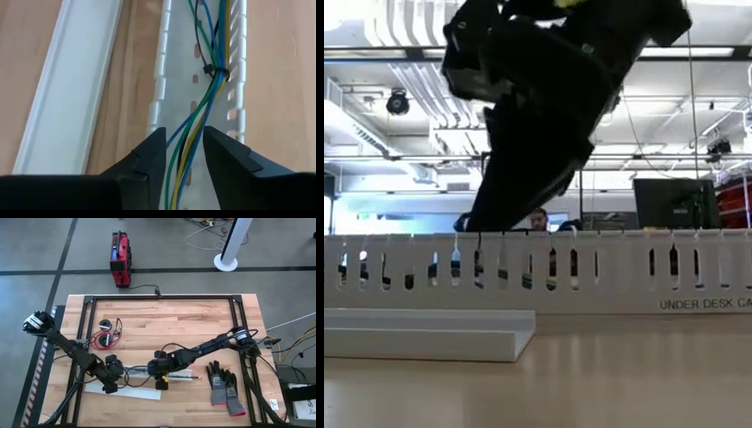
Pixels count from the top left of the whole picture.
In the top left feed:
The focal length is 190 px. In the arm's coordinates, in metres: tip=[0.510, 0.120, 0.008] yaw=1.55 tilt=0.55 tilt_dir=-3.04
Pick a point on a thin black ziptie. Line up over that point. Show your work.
Thin black ziptie: pixel (210, 71)
Spot straight below the gripper: (191, 137)
Error right in the picture ≈ 0.016 m
Error up in the picture ≈ 0.053 m
Picture right, in the arm's axes = (cos(yaw), sin(yaw)) = (cos(1.55), sin(1.55)) = (0.021, 1.000)
Picture up, in the arm's axes = (-sin(yaw), cos(yaw)) = (-1.000, 0.021)
Move = error right × picture right + error up × picture up = 0.016 × (0.021, 1.000) + 0.053 × (-1.000, 0.021) = (-0.053, 0.017) m
New position = tip + move = (0.510, 0.120) + (-0.053, 0.017) = (0.457, 0.137) m
Distance to move = √((-0.053)² + 0.017²) = 0.056 m
Lined up already (within 0.02 m)? 0.056 ≥ 0.02, so no
